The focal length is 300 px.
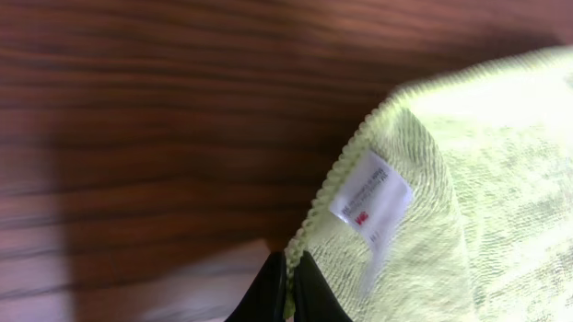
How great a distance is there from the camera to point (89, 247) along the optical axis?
0.289 feet

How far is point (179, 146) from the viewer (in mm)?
95

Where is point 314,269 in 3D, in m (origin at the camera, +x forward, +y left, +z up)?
(0.079, -0.007, -0.029)

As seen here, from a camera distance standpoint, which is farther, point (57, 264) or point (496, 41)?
point (496, 41)

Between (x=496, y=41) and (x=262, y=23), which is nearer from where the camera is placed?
(x=262, y=23)

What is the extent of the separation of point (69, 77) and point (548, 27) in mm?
227

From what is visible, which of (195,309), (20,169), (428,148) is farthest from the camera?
(428,148)

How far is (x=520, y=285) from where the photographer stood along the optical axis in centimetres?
16.6

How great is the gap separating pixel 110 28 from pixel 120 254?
67 mm

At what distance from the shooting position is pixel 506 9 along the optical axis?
14.9cm

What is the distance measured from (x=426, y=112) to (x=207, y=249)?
0.346ft

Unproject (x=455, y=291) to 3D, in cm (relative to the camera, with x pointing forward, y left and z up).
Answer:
(14.3, -8.2, -6.3)

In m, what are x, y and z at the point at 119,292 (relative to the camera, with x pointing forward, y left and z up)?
(0.092, 0.052, -0.041)

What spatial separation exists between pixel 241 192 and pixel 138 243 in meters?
0.036

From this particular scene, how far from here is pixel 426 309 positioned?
13.7 cm

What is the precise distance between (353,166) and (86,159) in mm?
90

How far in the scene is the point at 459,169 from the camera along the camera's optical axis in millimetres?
142

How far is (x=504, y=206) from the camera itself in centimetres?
15.6

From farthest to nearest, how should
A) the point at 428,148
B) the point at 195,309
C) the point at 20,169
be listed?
1. the point at 428,148
2. the point at 195,309
3. the point at 20,169

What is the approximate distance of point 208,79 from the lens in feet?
0.319

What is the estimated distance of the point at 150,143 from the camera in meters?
0.092

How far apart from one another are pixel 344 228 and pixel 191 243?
0.187 feet
